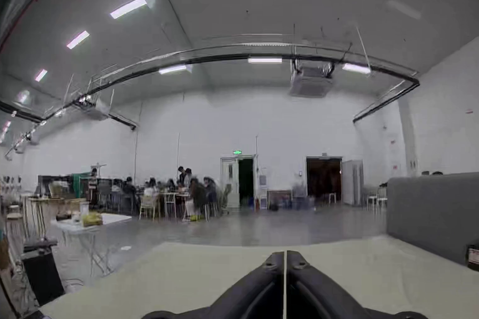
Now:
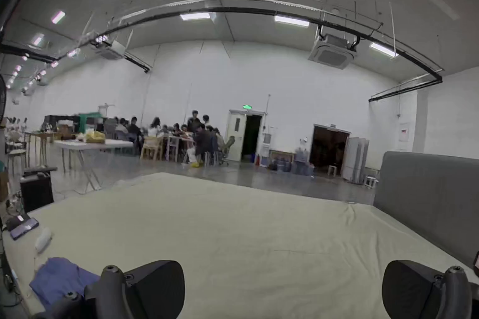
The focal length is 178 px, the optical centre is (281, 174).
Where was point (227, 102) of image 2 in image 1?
[217, 150]
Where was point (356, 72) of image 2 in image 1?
[335, 96]
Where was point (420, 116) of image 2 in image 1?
[405, 123]
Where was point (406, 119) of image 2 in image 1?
[392, 129]
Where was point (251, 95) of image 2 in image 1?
[239, 139]
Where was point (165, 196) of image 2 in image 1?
[179, 276]
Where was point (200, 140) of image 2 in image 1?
[197, 194]
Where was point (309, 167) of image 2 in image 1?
[309, 200]
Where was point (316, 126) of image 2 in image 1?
[308, 158]
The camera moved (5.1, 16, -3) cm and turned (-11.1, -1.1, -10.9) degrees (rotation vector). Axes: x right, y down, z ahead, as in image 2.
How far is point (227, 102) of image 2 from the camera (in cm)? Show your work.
Same point in image 1: (217, 150)
Lens distortion: too large to triangulate
Depth: about 672.6 cm
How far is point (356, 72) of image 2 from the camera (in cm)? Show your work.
Same point in image 1: (335, 96)
Lens distortion: too large to triangulate
Depth: about 686.0 cm
